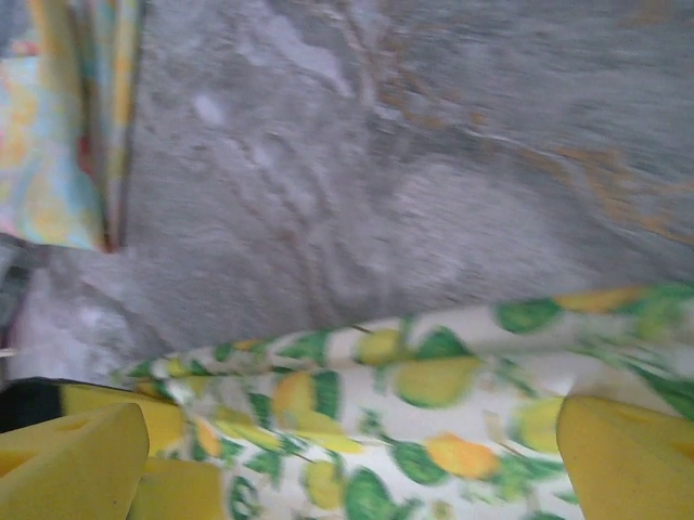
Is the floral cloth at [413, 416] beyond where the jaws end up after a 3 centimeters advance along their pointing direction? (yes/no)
No.
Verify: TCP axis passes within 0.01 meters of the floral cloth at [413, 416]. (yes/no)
No.
